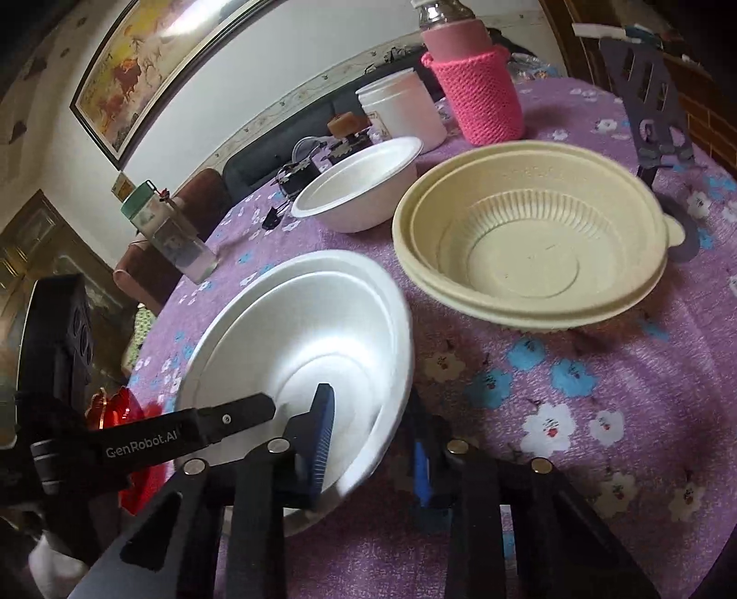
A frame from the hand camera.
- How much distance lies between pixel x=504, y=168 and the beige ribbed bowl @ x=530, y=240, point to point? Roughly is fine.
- 5 centimeters
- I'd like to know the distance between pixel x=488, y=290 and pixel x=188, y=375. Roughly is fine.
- 19 centimeters
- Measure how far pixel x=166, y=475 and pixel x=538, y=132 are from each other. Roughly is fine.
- 52 centimeters
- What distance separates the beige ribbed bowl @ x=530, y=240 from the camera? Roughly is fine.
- 15 centimeters
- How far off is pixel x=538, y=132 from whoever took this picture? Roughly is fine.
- 22 centimeters
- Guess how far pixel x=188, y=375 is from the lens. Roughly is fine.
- 16 centimeters
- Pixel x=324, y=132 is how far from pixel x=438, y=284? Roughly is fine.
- 142 centimeters
